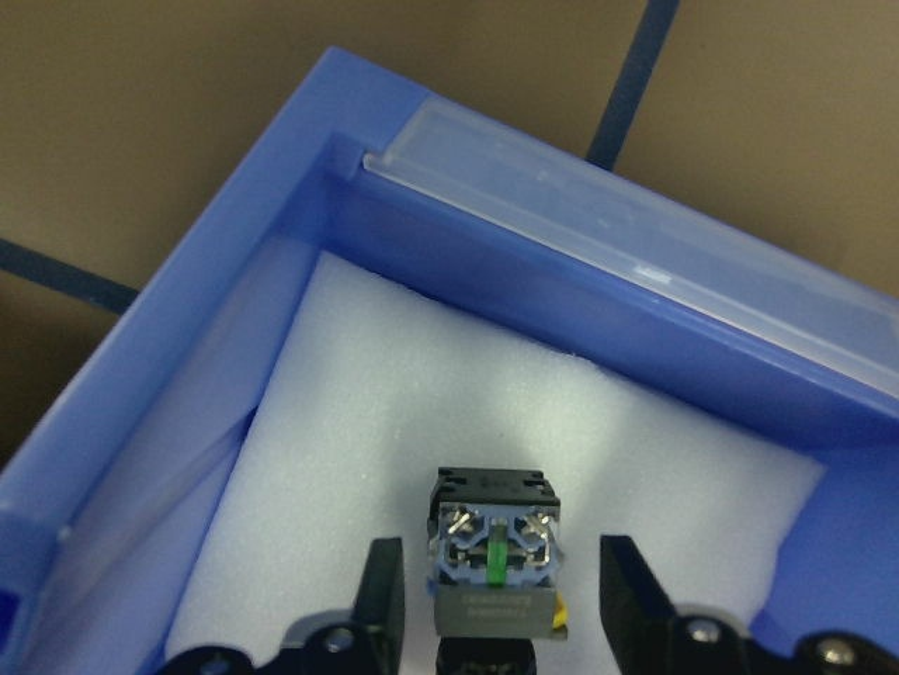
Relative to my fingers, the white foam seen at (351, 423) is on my left.
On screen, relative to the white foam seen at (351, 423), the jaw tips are lower.
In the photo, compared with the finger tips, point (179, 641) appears lower.
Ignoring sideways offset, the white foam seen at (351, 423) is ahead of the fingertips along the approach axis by 4.2cm.
